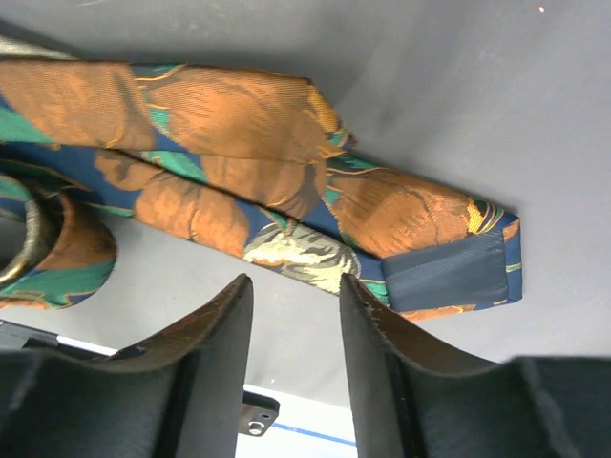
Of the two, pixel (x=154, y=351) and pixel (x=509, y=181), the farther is pixel (x=509, y=181).
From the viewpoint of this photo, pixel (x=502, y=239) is 150 millimeters away.
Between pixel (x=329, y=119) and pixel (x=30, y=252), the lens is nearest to pixel (x=329, y=119).
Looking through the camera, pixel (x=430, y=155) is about 132 millimeters away.
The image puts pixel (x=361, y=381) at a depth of 95 millimeters.
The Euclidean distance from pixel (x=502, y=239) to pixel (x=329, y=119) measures 89 millimeters.
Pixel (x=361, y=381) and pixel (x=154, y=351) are 51 millimeters apart.
